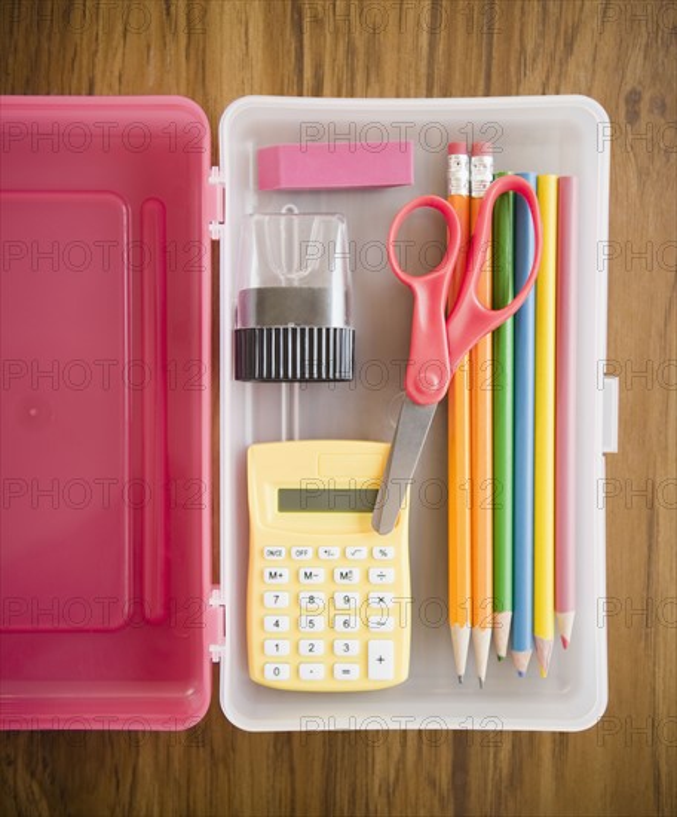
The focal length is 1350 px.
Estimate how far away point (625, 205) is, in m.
0.499
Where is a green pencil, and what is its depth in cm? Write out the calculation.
Position in the image: (502, 422)
Edges: (502, 173), (502, 654)
Apparent span = 654 - 173 = 481 px
Real span ≈ 16.8 cm
Depth = focal length · real span / apparent span = 1350 · 16.8 / 481 = 47.2 cm
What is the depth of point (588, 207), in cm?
47.7
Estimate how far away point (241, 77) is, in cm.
49.9
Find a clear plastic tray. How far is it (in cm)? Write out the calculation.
Position in the image: (380, 400)
Edges: (403, 101), (425, 725)
Apparent span = √((425 - 403)² + (725 - 101)²) = 624 px
Real span ≈ 22.3 cm
Depth = focal length · real span / apparent span = 1350 · 22.3 / 624 = 48.2 cm
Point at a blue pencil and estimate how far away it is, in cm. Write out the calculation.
Position in the image: (521, 444)
Edges: (521, 676), (526, 173)
Apparent span = √((526 - 521)² + (676 - 173)²) = 503 px
Real span ≈ 17.6 cm
Depth = focal length · real span / apparent span = 1350 · 17.6 / 503 = 47.2 cm
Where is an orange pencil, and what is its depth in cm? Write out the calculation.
Position in the image: (480, 433)
Edges: (480, 143), (480, 682)
Apparent span = 682 - 143 = 539 px
Real span ≈ 18.8 cm
Depth = focal length · real span / apparent span = 1350 · 18.8 / 539 = 47.1 cm
